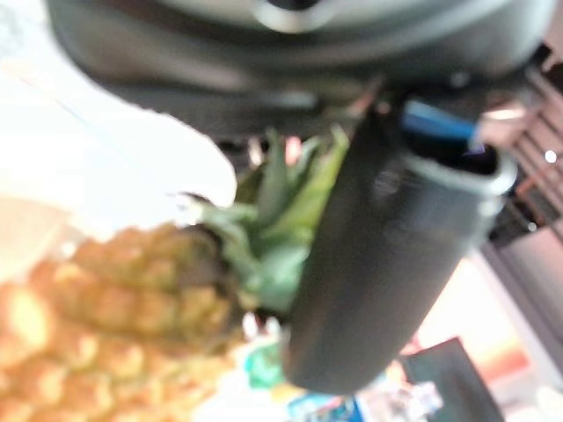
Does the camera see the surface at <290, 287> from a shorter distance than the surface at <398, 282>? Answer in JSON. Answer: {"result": false}
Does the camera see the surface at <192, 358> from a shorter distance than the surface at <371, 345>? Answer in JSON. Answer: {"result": false}
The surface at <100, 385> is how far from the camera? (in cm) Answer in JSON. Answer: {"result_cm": 9.4}
